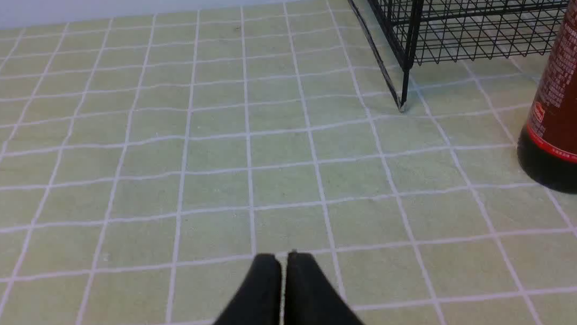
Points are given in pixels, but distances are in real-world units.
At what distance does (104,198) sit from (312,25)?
290 millimetres

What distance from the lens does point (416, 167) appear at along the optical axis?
0.346 meters

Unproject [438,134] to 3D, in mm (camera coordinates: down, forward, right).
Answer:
(-21, 372, 114)

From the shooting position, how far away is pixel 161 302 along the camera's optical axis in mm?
270

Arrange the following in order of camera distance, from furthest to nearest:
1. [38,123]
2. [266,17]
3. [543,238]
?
[266,17], [38,123], [543,238]

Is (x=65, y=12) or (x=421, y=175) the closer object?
(x=421, y=175)

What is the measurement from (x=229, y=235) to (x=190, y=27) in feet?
0.975

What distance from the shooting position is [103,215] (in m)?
0.320

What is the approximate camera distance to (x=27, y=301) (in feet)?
0.892

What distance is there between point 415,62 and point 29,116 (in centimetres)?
34.4

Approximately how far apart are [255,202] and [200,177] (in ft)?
0.159

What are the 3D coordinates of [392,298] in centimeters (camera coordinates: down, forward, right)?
(7.5, 26.9, 5.7)

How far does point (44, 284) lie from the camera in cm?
28.0

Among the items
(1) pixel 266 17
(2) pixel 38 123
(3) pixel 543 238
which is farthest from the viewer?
(1) pixel 266 17

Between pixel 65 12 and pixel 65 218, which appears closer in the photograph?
pixel 65 218

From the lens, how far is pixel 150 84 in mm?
441

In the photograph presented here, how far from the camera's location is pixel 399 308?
10.39 inches

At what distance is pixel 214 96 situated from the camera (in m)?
0.422

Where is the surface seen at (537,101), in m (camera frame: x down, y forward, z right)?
(-0.039, 0.318, 0.160)

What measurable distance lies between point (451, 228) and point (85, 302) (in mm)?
223

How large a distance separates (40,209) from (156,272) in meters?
0.105

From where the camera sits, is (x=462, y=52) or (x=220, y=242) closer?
(x=220, y=242)

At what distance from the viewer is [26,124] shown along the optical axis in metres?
0.400
